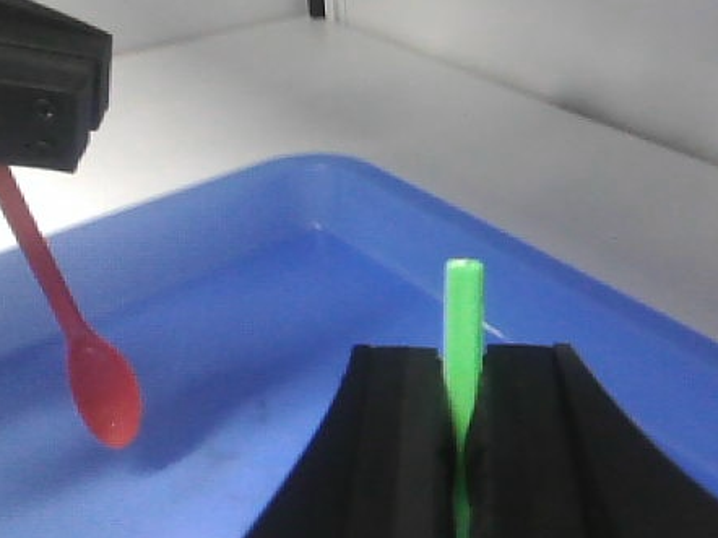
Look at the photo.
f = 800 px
Relative to where the hand is now, is the red spoon near (x=106, y=389) left or right?
Answer: left
What depth does the camera see the red spoon near (x=106, y=389) at?
Answer: 24.1 centimetres
